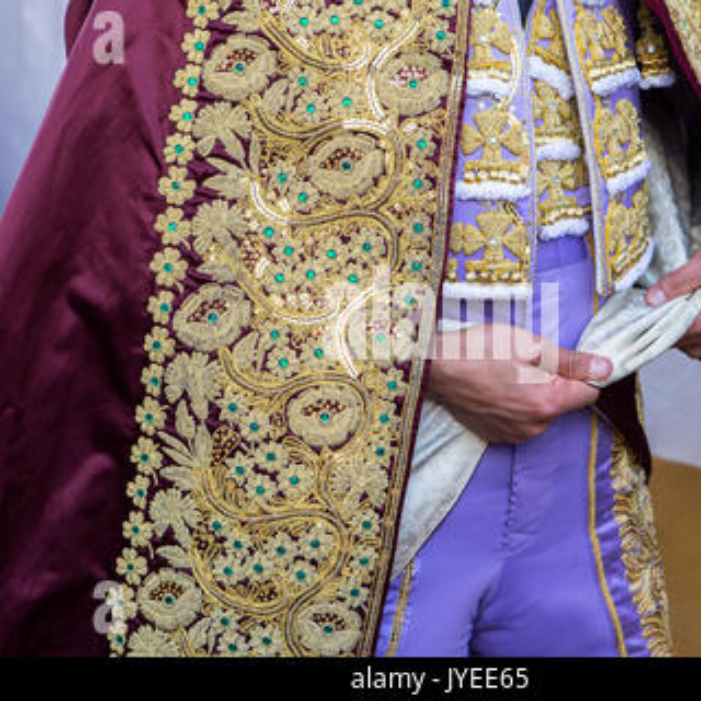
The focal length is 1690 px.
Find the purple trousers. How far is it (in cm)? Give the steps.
Pixel: (531, 533)
Endpoints: (496, 656), (583, 244)
Span in the image = √((583 − 496)² + (656 − 244)²) = 421 px
Real span ≈ 42.0 cm
Distance = focal length × real span ÷ span in the image = 1690 × 42.0 ÷ 421 = 168.6 cm
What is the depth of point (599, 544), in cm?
171.9
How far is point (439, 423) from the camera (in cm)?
164.0
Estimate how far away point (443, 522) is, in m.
1.640
